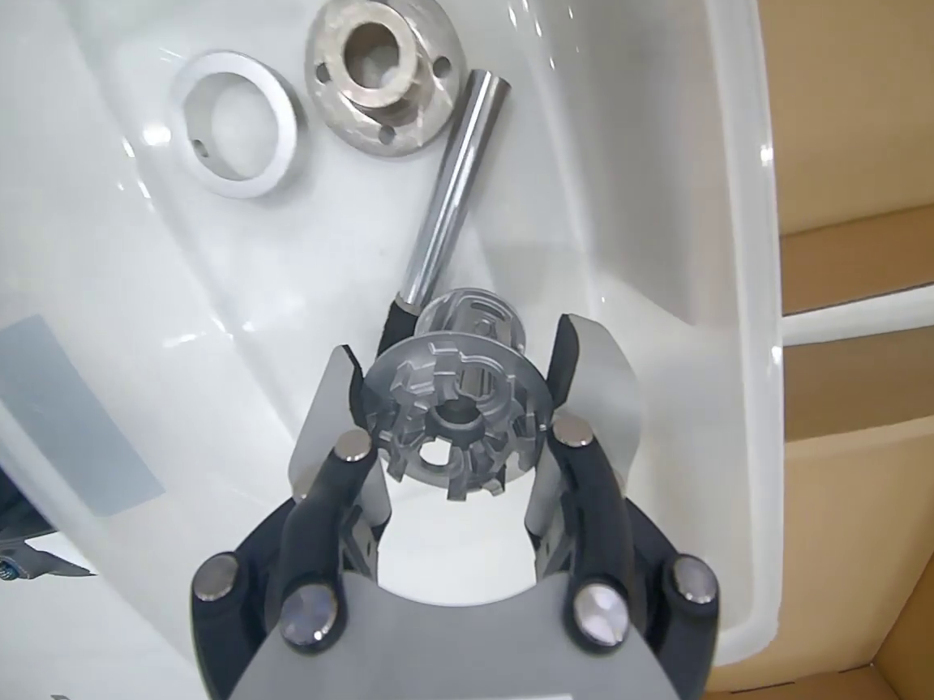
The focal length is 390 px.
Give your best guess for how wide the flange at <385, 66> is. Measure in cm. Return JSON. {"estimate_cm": 6.0}
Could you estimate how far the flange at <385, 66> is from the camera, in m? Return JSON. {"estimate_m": 0.143}
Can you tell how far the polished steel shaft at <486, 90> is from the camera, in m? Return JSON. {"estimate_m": 0.144}
